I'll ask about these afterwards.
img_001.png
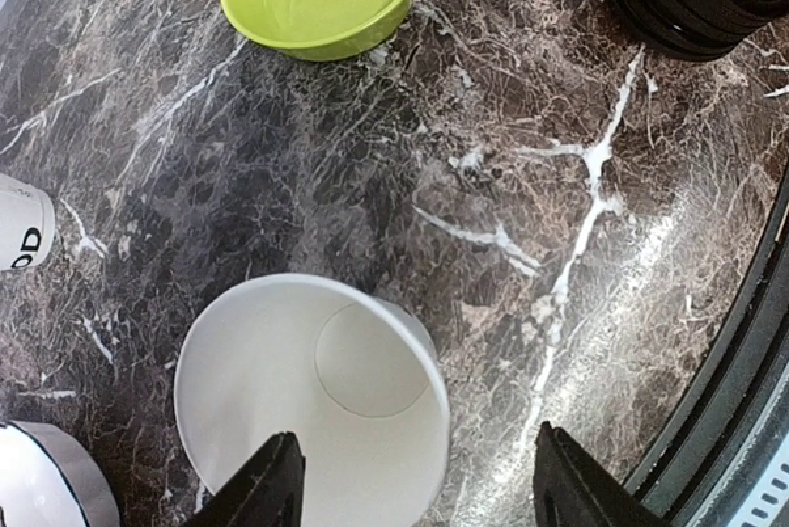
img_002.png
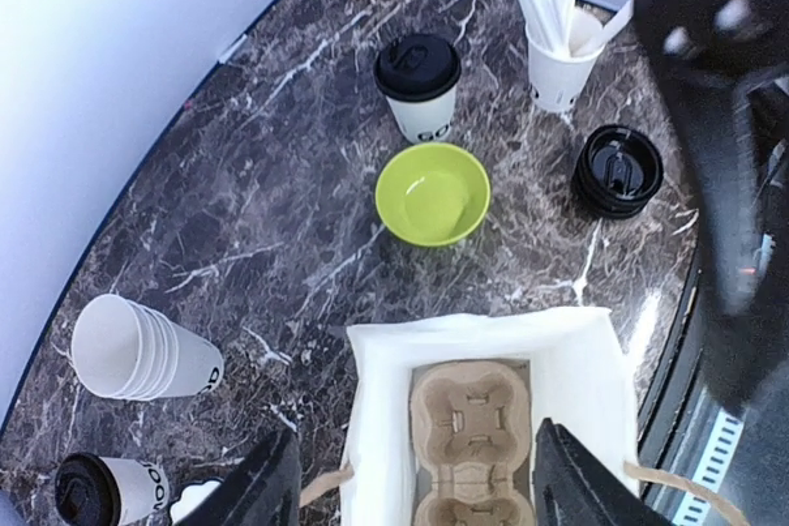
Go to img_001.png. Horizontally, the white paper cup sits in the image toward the left.
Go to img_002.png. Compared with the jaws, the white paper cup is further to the right in the image.
